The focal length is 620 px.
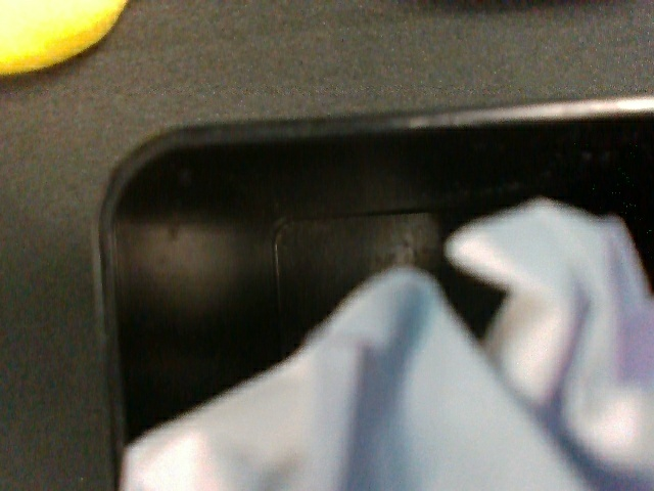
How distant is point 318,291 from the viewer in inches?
7.39

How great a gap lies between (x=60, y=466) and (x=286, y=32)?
149mm

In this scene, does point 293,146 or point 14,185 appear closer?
point 293,146

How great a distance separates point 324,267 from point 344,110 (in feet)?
0.16

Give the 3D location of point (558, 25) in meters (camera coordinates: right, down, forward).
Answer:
(0.069, -0.066, 0.187)

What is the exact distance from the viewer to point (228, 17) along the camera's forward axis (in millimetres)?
190

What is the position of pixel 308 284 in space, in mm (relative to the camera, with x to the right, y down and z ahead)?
(-6, 12, 188)

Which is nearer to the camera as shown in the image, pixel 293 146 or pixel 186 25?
pixel 293 146

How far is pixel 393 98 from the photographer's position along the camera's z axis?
189mm

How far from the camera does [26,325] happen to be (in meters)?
0.19

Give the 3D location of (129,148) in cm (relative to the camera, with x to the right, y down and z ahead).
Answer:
(-6.1, -3.0, 19.1)

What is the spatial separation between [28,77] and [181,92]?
4.7 cm

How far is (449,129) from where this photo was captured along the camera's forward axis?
0.06 metres

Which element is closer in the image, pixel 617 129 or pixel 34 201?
pixel 617 129

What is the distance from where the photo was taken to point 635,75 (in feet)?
0.61

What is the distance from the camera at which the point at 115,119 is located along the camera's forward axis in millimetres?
191

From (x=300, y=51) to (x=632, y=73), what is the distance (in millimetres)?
99

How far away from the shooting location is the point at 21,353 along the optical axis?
191 millimetres

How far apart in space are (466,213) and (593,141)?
4.43 inches

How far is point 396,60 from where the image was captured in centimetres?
18.9

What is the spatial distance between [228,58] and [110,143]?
44mm
